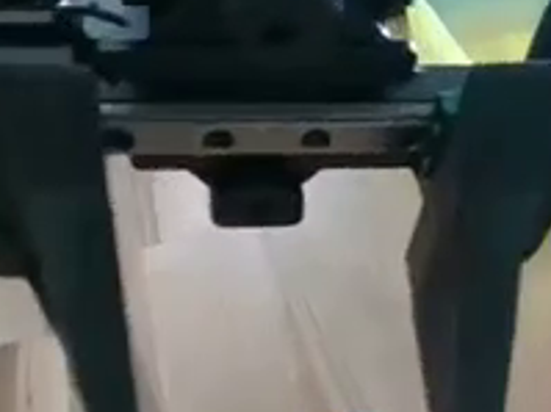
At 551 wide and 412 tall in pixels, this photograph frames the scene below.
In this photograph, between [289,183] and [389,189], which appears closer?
[289,183]

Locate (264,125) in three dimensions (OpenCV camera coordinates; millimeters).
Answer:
(-2, -16, 182)

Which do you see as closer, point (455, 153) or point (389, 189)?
point (455, 153)

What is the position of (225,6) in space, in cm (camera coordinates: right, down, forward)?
(-1.0, -3.8, 17.9)

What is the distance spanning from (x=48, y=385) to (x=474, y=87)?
1.025 ft

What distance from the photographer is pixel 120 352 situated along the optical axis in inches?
5.68

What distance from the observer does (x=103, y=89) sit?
7.08 inches

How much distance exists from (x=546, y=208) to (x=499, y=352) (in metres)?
0.047

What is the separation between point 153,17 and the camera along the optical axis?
179 millimetres

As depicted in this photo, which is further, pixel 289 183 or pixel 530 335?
pixel 530 335

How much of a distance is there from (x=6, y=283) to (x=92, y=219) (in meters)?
0.347

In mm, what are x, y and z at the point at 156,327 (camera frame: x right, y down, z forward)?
(-59, 61, 440)

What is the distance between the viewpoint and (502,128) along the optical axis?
6.47 inches

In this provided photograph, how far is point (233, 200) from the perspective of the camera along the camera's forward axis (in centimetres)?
20.1

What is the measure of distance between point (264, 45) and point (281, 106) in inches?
0.49

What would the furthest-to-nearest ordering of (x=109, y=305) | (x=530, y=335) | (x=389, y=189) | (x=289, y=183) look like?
(x=389, y=189)
(x=530, y=335)
(x=289, y=183)
(x=109, y=305)

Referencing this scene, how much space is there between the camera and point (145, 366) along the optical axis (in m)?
0.422

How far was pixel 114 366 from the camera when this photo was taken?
143mm

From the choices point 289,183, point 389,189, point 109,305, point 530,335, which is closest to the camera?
point 109,305

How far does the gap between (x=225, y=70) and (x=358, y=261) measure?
0.288 m

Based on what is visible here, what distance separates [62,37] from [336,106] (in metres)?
0.055

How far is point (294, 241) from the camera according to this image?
0.475 metres

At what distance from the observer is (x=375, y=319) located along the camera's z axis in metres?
0.427
